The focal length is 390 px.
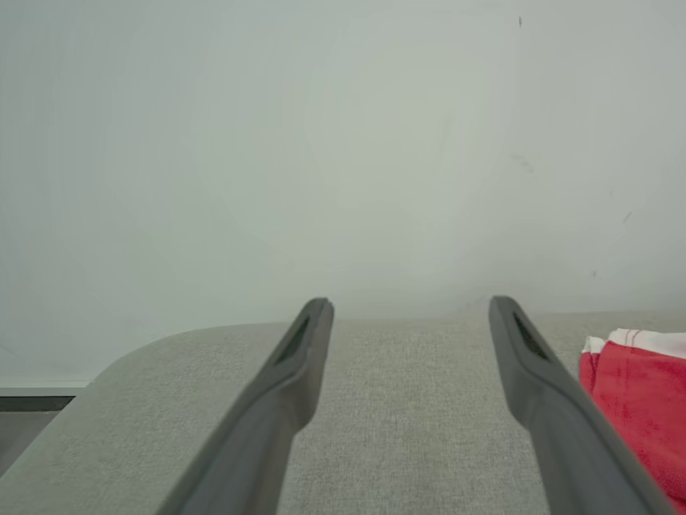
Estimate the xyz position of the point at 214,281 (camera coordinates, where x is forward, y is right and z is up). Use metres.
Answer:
(0.626, -0.192, -0.037)

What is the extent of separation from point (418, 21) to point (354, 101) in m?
0.12

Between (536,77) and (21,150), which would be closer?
(536,77)

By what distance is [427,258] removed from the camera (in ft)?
1.85

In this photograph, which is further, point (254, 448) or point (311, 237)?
point (311, 237)

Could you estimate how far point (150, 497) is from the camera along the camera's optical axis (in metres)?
0.22

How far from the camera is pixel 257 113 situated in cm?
50.3

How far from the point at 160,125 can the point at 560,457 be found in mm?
572

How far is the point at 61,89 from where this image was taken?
52.2 centimetres

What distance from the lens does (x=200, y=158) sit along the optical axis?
0.54 m

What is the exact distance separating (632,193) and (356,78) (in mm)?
397

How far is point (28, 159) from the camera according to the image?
1.872 feet

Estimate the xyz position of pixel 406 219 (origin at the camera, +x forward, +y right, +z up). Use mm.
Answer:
(540, 87, 52)

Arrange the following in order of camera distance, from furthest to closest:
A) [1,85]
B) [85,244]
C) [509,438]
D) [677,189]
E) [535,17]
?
[85,244] → [1,85] → [677,189] → [535,17] → [509,438]

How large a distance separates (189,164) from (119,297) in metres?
0.26

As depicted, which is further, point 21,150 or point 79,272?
point 79,272

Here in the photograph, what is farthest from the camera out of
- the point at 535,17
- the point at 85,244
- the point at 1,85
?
the point at 85,244

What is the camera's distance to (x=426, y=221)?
538mm

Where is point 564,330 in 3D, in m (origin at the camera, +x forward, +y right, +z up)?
(0.304, 0.182, -0.061)

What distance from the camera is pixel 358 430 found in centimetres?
23.2

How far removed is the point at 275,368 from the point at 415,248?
1.608 ft

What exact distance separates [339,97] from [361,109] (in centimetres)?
3.0

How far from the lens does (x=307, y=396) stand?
0.09 metres
